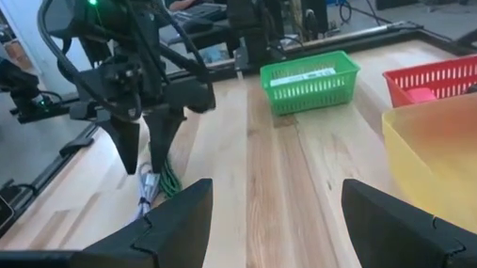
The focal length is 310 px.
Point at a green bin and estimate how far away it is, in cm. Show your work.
Location: (308, 83)
Opposite edges: (265, 91), (356, 74)
Size in pixels = √((356 − 265)² + (91 − 74)²) = 93 px
True size ≈ 14.0 cm
Depth = focal length × true size ÷ size in pixels = 310 × 14.0 ÷ 93 = 46.7 cm
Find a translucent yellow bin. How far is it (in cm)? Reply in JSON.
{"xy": [467, 140], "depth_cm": 33.0}
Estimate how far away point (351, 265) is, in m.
0.248
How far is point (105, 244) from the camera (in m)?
0.060
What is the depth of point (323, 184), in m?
0.340
